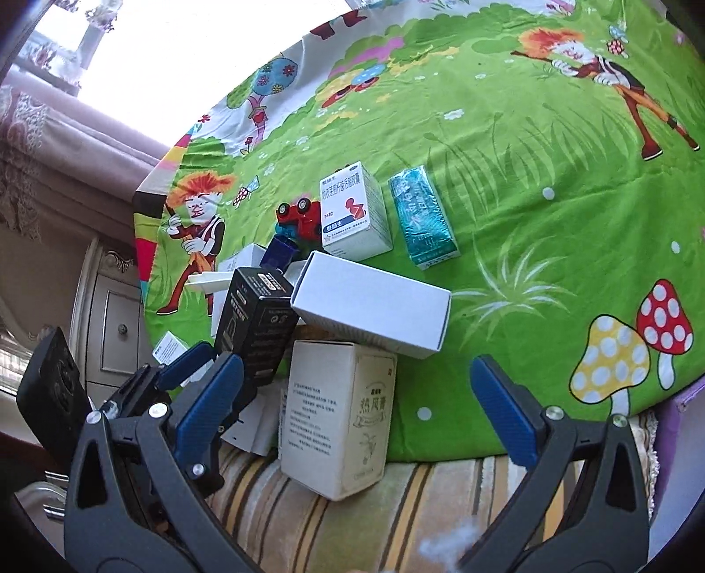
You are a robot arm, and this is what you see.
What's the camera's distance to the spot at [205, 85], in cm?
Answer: 45.8
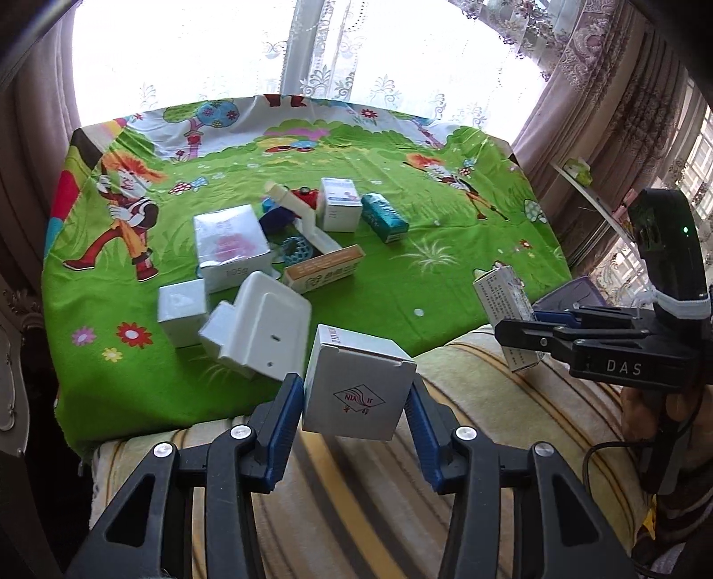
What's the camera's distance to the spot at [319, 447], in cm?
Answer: 13.9
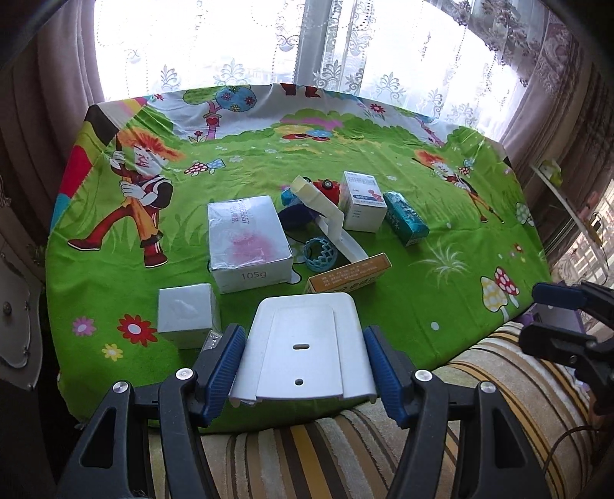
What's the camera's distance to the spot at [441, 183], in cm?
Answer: 39.5
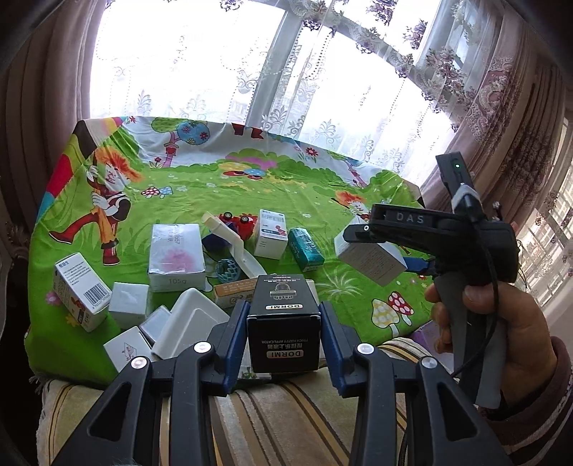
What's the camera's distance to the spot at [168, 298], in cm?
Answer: 22.8
